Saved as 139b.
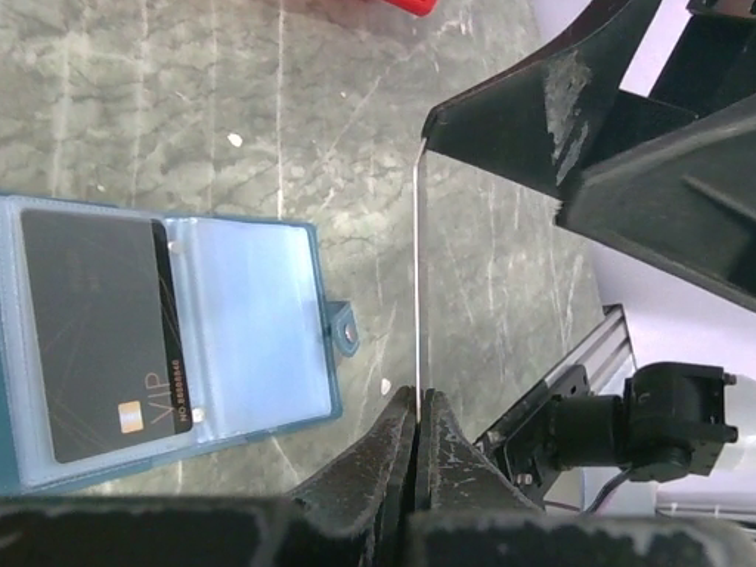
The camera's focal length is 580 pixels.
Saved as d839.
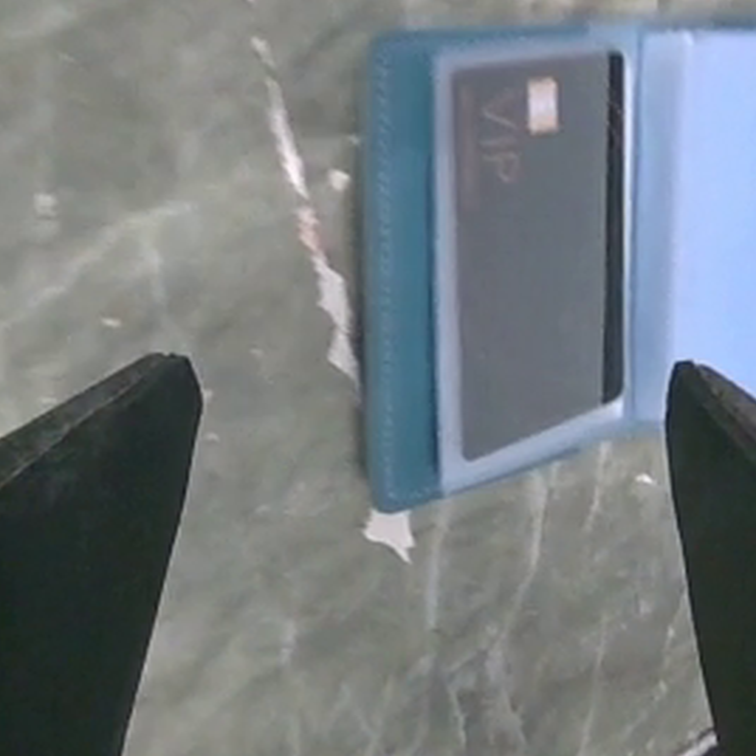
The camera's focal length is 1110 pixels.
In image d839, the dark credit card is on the right.
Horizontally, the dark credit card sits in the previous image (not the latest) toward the left.
